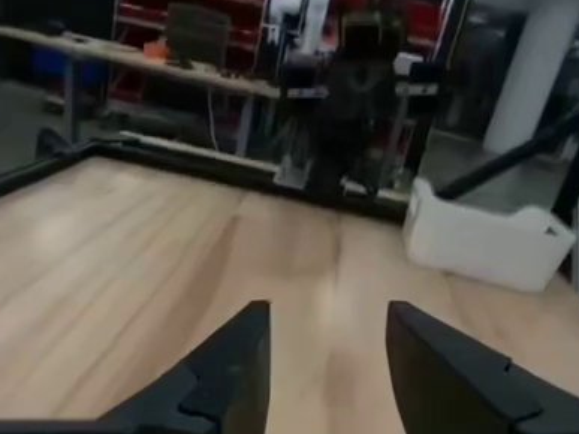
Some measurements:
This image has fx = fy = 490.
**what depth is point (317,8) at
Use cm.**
approx. 243.7 cm

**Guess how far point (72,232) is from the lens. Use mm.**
approx. 503 mm

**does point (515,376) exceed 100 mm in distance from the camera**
no

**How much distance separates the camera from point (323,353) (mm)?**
approx. 392 mm

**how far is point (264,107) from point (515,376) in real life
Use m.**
approx. 3.141 m

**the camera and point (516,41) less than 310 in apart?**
yes

